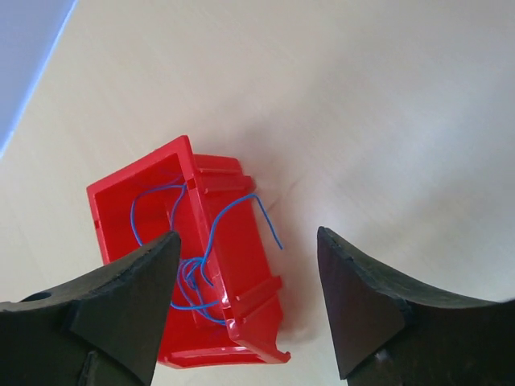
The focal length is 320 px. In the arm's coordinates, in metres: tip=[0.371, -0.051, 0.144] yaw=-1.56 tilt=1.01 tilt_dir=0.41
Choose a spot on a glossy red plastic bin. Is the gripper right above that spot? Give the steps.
Glossy red plastic bin: pixel (245, 258)
Where the gripper would land: (331, 222)
Gap right in the picture ≈ -0.053 m
Gap up in the picture ≈ -0.026 m
Picture right, in the arm's axes = (cos(yaw), sin(yaw)) = (cos(-1.56), sin(-1.56)) = (0.011, -1.000)
Picture up, in the arm's axes = (-sin(yaw), cos(yaw)) = (1.000, 0.011)
Move = gap right × picture right + gap up × picture up = -0.053 × (0.011, -1.000) + (-0.026) × (1.000, 0.011) = (-0.027, 0.053) m
Target = tip + move = (0.371, -0.051) + (-0.027, 0.053) = (0.344, 0.002) m
Distance to move = √((-0.027)² + 0.053²) = 0.059 m
Lined up (within 0.02 m)? 0.059 ≥ 0.02, so no
